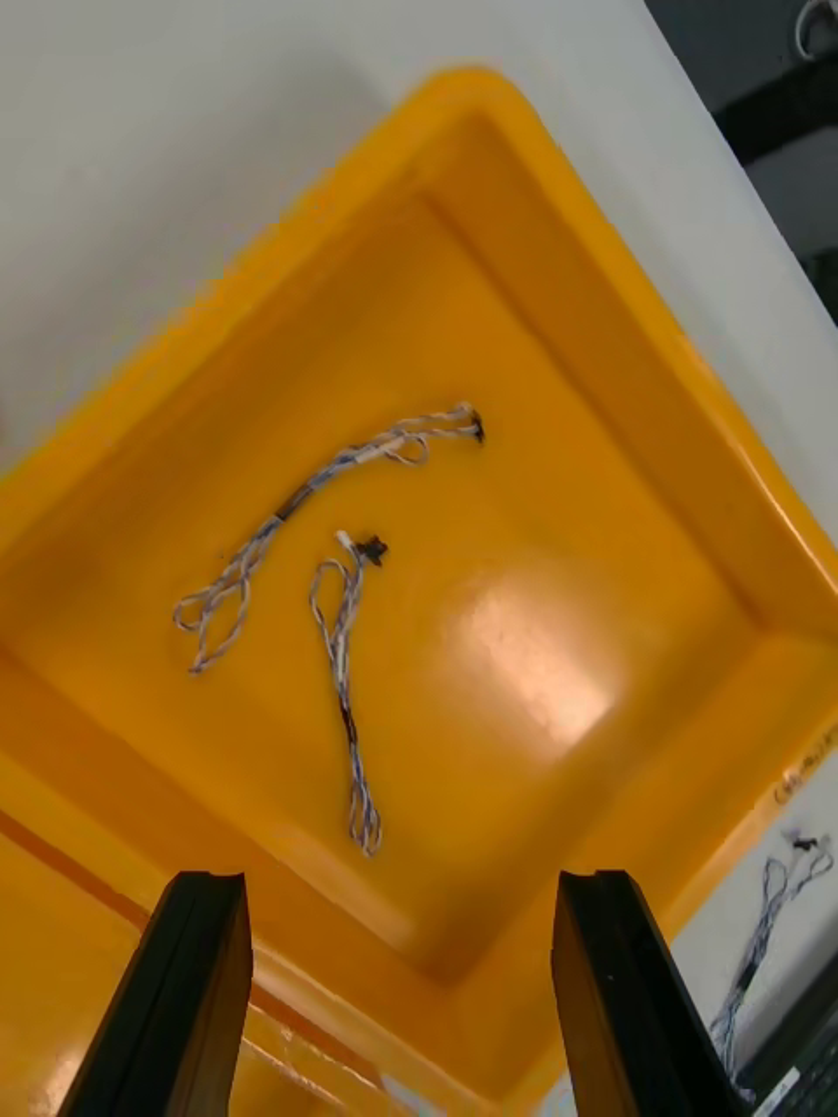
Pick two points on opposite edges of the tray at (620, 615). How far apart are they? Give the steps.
True size ≈ 30.6 cm
Edges: (145, 905), (712, 374)
Apparent size = √((712 − 145)² + (905 − 374)²) = 777 px
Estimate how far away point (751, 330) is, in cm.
37.3
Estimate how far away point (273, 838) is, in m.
0.325
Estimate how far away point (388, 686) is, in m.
0.332
